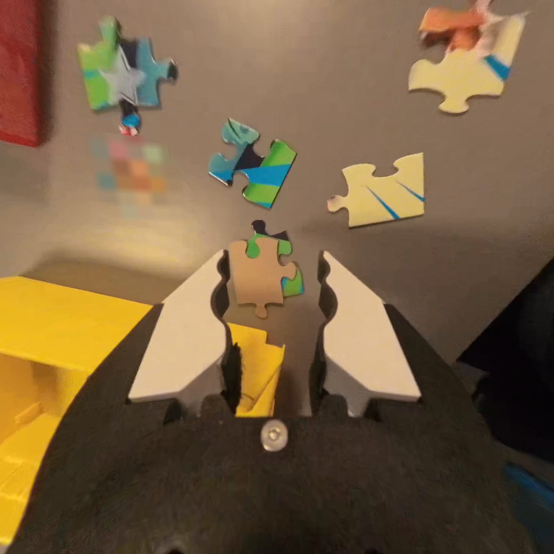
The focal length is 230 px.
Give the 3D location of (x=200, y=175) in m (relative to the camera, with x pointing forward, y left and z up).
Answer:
(0.192, 0.063, 0.084)

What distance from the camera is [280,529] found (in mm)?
38

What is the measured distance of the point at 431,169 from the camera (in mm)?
172

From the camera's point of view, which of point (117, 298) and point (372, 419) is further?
point (117, 298)

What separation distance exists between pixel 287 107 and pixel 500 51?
139 mm

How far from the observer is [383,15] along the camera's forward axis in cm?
15.1

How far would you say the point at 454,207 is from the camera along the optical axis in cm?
17.7

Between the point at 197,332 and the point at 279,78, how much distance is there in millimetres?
186

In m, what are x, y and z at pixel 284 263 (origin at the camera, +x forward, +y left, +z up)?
(0.207, -0.007, 0.012)

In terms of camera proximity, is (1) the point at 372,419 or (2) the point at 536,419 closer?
(1) the point at 372,419

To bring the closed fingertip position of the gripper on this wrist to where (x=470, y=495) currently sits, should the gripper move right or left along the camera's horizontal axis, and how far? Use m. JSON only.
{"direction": "right", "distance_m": 0.037}

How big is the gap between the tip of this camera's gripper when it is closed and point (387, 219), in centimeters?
9.8

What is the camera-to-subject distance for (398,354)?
0.073 meters

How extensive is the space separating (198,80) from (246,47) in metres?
0.041

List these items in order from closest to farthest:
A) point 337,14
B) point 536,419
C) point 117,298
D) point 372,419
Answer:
1. point 372,419
2. point 337,14
3. point 117,298
4. point 536,419

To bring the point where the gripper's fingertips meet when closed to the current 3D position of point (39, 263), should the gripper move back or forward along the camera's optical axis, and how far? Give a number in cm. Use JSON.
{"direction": "forward", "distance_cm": 8.1}

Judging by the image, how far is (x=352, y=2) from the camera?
151mm

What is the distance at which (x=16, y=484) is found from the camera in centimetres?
23.0

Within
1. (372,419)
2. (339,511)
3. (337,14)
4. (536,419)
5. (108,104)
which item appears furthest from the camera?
(536,419)

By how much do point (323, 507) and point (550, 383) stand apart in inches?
13.96

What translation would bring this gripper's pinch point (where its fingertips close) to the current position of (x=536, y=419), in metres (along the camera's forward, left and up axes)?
(0.150, -0.337, -0.200)

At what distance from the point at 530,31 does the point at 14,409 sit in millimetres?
559

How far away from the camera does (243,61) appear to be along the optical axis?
16.7 centimetres

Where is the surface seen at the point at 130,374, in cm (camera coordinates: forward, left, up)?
(6.6, 4.1, -2.8)

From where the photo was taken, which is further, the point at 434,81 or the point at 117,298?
the point at 117,298

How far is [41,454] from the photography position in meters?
0.255
